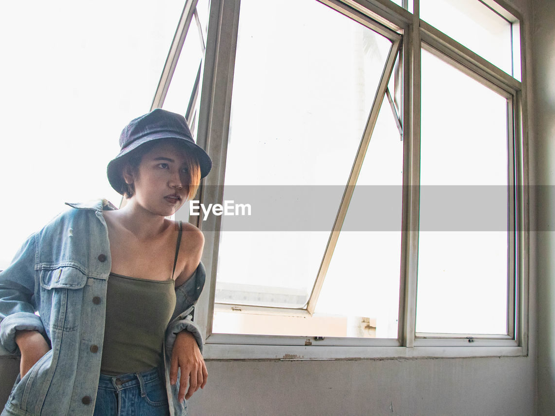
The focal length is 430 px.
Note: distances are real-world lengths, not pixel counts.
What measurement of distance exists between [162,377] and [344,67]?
232 centimetres

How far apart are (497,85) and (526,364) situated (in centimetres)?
193

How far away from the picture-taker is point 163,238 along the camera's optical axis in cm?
121

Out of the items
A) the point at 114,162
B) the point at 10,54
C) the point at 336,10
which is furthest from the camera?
the point at 336,10

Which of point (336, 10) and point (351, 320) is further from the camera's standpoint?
point (351, 320)

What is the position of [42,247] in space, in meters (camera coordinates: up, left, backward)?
(-0.10, 0.58, -1.03)

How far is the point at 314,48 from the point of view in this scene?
2656mm

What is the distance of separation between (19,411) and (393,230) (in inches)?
84.8

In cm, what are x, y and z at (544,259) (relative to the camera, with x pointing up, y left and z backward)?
(-35, -184, -298)

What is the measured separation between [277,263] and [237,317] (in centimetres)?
43

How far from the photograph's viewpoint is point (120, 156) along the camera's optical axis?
3.62 feet

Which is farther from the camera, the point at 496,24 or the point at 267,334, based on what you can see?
the point at 496,24

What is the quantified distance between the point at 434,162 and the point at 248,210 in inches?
55.7

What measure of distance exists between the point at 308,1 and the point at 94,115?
4.54ft

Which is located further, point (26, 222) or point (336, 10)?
point (336, 10)

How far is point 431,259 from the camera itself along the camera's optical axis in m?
2.96

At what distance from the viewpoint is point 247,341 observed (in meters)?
1.74

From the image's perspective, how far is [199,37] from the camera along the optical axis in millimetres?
1927

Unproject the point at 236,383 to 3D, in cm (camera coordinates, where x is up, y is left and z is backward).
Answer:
(-68, 16, -166)

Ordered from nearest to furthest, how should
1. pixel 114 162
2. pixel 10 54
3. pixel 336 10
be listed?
pixel 114 162, pixel 10 54, pixel 336 10

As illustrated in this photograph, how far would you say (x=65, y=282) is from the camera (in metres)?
0.98

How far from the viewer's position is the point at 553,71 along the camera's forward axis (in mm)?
3114

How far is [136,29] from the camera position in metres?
1.96
